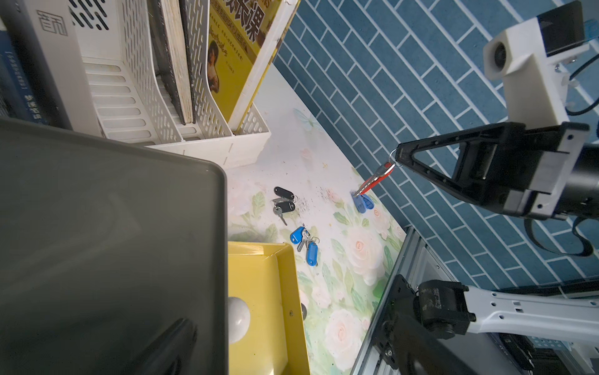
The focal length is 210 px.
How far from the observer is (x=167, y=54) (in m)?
0.294

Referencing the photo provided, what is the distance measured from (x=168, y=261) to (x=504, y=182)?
10.10 inches

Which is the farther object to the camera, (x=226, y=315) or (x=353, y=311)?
(x=353, y=311)

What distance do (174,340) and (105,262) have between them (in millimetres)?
60

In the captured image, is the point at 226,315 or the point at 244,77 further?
the point at 244,77

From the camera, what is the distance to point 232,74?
0.372m

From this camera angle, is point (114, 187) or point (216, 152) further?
point (216, 152)

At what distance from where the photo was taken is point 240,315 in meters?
0.246

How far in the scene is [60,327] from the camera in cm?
8.9

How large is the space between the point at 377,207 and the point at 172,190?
0.610 m

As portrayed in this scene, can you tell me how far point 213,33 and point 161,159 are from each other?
1.110ft

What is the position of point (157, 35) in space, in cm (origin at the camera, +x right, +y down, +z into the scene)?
(-18.6, -21.3, 28.7)

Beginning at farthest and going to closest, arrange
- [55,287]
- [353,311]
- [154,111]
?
[353,311]
[154,111]
[55,287]

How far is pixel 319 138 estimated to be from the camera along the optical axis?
646 millimetres

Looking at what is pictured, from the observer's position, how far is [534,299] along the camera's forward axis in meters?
0.344

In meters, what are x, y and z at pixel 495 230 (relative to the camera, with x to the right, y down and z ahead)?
(0.545, 0.073, 0.561)

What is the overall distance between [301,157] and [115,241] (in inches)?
18.95

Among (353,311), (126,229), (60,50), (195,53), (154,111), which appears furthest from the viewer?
(353,311)

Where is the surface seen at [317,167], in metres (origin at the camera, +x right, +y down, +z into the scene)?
(0.067, -0.083, 0.574)

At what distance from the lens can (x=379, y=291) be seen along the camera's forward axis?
0.495 meters

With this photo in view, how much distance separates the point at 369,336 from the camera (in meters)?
0.425

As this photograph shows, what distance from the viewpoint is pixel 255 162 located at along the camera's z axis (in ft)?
1.529

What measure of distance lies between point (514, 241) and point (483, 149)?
565 millimetres
